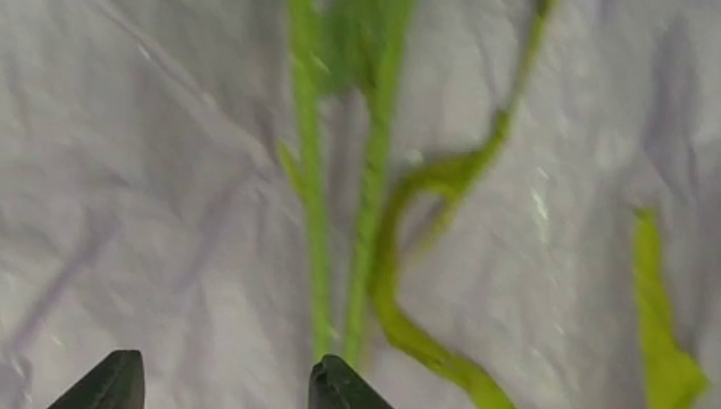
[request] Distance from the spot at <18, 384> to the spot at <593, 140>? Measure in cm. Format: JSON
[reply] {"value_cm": 16.3}
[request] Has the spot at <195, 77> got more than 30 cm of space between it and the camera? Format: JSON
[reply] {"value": false}
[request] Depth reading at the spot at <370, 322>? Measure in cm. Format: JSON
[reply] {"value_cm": 21.2}
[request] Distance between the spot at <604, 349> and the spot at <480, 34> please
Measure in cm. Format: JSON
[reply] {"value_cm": 9.8}
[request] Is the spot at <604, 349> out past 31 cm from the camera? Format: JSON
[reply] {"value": false}
